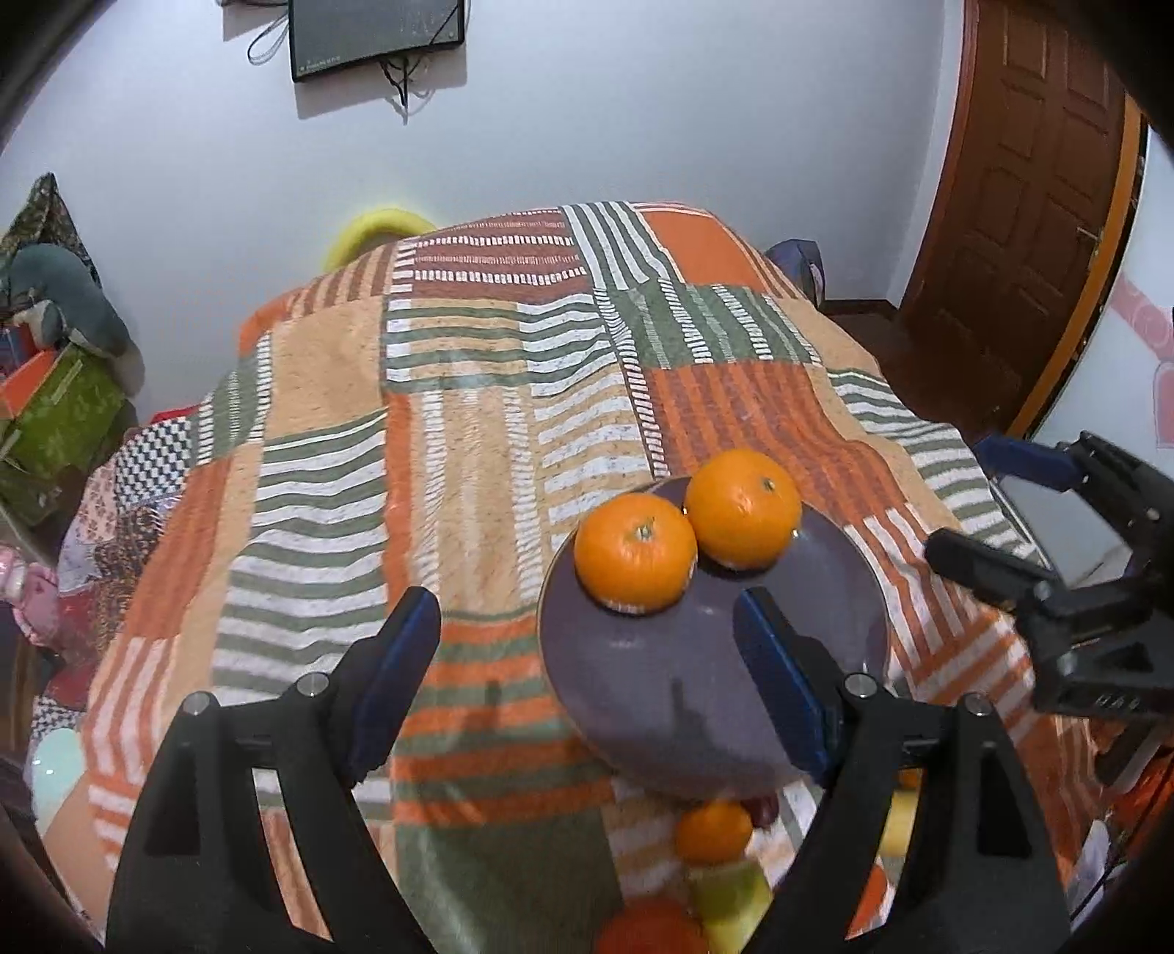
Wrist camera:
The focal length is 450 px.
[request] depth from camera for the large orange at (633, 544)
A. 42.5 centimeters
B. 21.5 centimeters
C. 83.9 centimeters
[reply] B
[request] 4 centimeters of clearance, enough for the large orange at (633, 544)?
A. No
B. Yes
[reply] A
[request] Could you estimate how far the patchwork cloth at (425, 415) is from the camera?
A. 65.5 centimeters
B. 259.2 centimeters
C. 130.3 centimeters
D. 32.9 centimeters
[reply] D
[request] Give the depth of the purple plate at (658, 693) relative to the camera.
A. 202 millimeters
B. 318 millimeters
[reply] A
